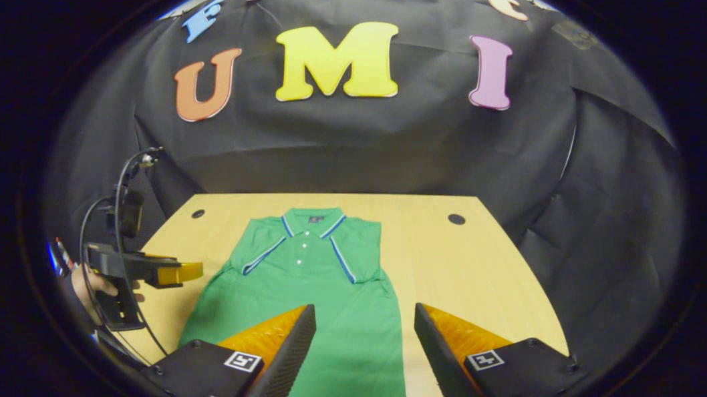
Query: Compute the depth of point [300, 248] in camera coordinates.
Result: Its depth is about 47.6 cm.
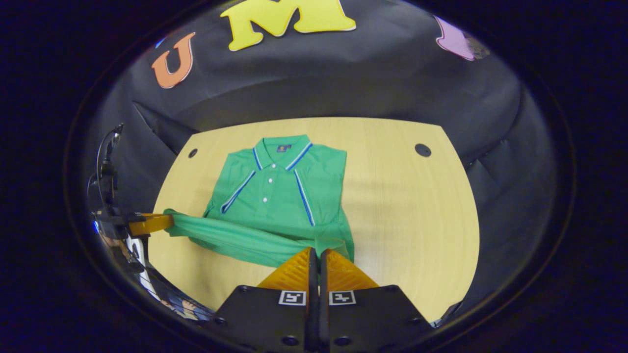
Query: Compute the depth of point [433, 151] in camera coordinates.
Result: Its depth is about 38.3 cm.
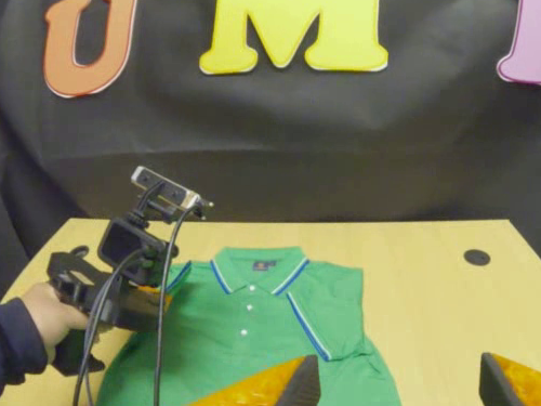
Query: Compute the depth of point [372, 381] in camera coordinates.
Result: Its depth is about 36.8 cm.
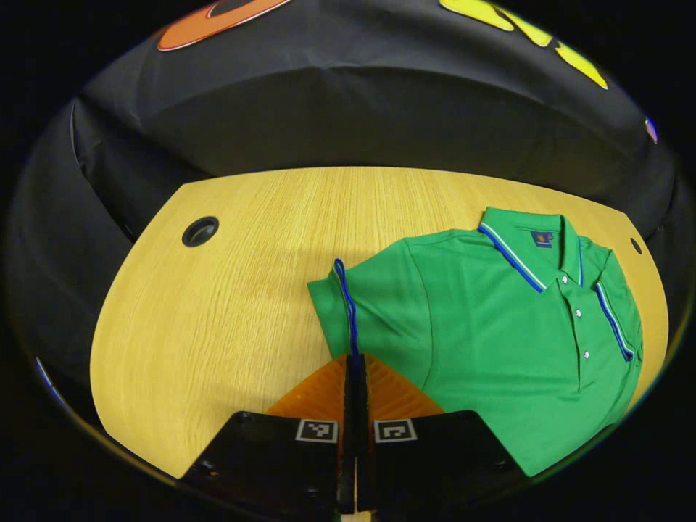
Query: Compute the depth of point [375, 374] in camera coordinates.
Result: Its depth is about 11.3 cm.
